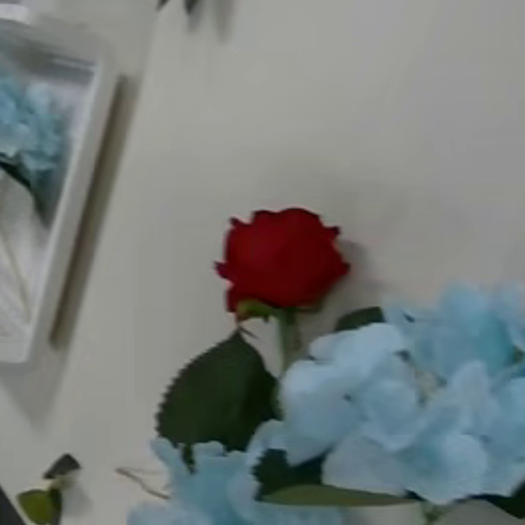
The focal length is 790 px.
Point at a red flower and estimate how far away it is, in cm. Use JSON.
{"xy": [295, 257], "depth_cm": 48.7}
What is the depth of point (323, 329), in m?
0.534
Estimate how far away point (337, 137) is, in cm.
54.0
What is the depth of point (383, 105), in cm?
50.8
